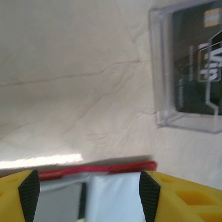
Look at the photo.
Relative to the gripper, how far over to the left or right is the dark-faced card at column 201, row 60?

Right 8.8 cm

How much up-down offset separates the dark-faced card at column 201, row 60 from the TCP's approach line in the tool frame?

Up 4.7 cm

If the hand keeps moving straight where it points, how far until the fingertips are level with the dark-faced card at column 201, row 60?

7.5 cm

